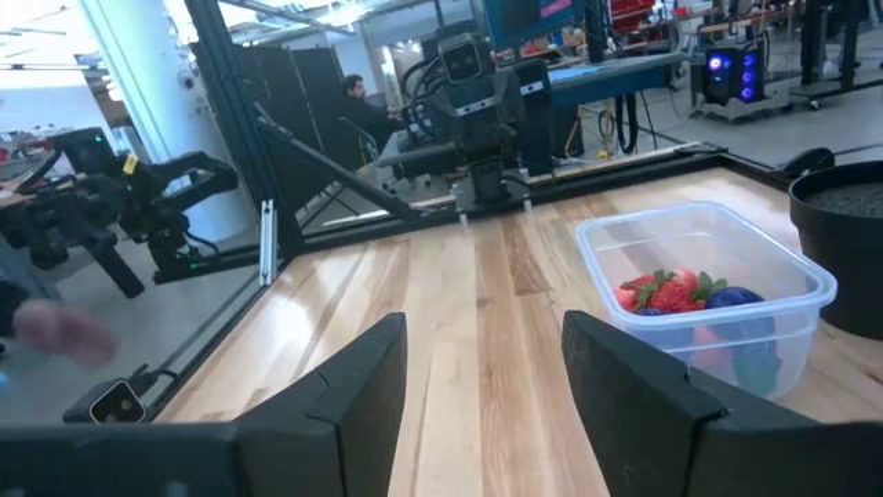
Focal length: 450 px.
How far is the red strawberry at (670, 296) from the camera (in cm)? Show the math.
True span ~ 2.8 cm
Opposite edges: (651, 296), (690, 296)
Span in the image = 690 - 651 = 39 px
Depth = focal length * true span / span in the image = 450 * 2.8 / 39 = 32.3 cm
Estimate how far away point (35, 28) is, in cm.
367.5
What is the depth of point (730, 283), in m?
0.36
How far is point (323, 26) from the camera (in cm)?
431.4
